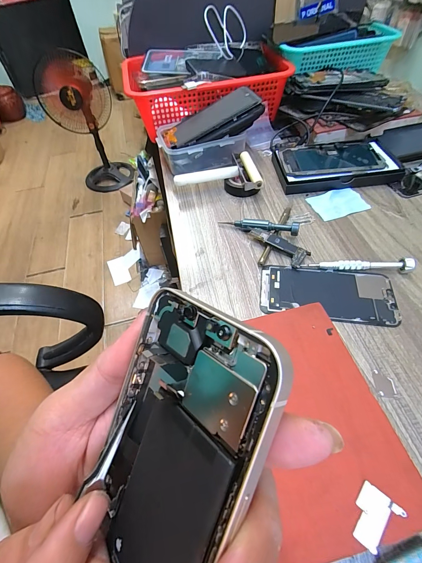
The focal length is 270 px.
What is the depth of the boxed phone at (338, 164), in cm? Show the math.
Edge pixels: (277, 176), (402, 165)
Physical size across the line of sight ≈ 19.9 cm
Apparent size = sqrt((402 - 277)^2 + (176 - 165)^2) = 125 px
Distance from the camera = focal length * physical size / apparent size = 270 * 19.9 / 125 = 43.0 cm
